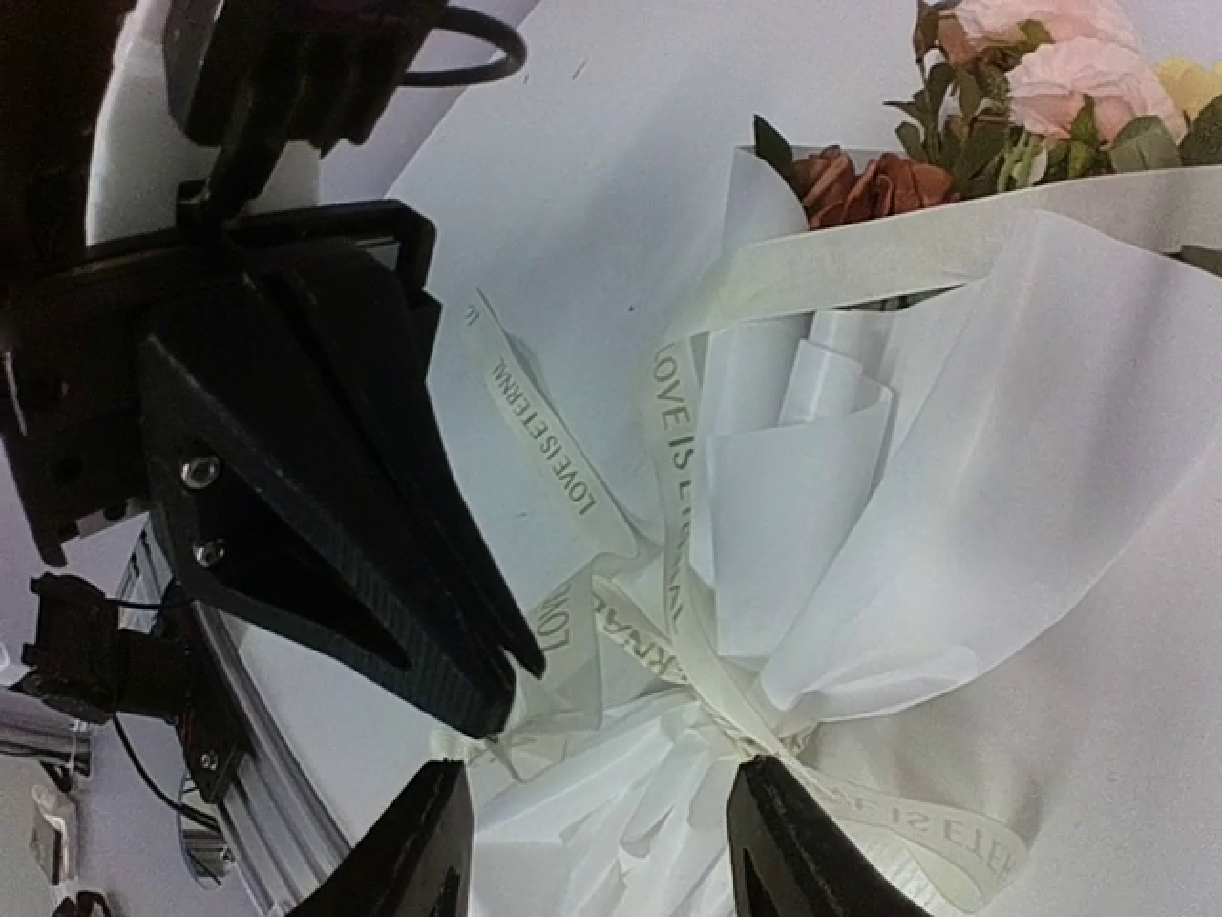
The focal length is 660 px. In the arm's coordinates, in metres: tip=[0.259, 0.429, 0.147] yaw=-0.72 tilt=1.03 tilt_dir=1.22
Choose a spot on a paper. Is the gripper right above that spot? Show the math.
Paper: pixel (995, 499)
Going straight down, the gripper lands at: (821, 761)
Error right in the picture ≈ 0.067 m
Error up in the picture ≈ 0.052 m
Picture right, in the arm's axes = (cos(yaw), sin(yaw)) = (cos(-0.72), sin(-0.72)) = (0.752, -0.659)
Picture up, in the arm's axes = (-sin(yaw), cos(yaw)) = (0.659, 0.752)
Move = error right × picture right + error up × picture up = 0.067 × (0.752, -0.659) + 0.052 × (0.659, 0.752) = (0.085, -0.005) m
Goal = tip + move = (0.259, 0.429) + (0.085, -0.005) = (0.344, 0.424) m
Distance to move = √(0.085² + (-0.005)²) = 0.085 m
Lined up (within 0.02 m)? 0.085 ≥ 0.02, so no
